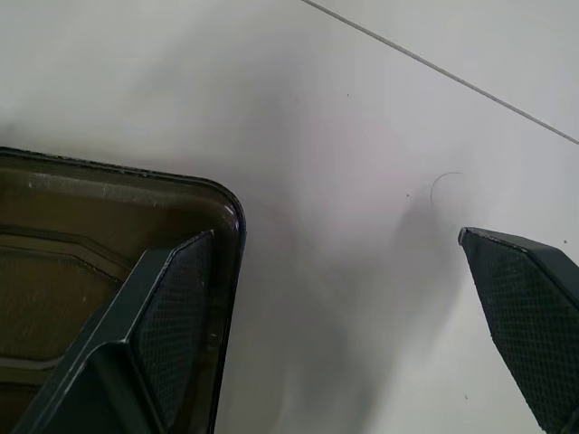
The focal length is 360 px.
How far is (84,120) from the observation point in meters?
0.105

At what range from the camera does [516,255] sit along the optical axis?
0.242 ft

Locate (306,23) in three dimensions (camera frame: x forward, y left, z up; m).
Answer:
(0.127, -0.007, 0.070)

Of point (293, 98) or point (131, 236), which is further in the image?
point (293, 98)

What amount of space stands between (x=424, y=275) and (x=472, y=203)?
31 millimetres

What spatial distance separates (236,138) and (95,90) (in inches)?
1.79

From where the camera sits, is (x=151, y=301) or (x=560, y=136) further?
(x=560, y=136)

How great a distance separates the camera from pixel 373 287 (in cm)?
11.0

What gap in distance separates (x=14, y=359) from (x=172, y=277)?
5.7cm

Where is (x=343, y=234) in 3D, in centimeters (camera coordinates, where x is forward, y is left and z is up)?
(11.2, -1.8, -0.6)

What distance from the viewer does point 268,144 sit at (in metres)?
0.114

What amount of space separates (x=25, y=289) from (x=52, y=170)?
1.30 inches

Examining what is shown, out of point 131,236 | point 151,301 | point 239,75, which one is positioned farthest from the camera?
point 239,75

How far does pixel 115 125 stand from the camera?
0.106 m

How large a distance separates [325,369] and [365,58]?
107 millimetres

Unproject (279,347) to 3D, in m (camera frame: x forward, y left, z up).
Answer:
(0.099, 0.002, -0.037)

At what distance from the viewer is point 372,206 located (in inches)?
4.55

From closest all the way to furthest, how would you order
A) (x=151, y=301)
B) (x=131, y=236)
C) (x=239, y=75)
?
(x=151, y=301) < (x=131, y=236) < (x=239, y=75)

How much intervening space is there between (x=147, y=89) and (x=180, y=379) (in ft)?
0.282

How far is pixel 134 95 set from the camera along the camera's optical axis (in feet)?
0.362

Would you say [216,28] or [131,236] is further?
[216,28]

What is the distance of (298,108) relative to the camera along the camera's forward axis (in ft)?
0.394

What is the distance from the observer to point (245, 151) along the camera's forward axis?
112mm
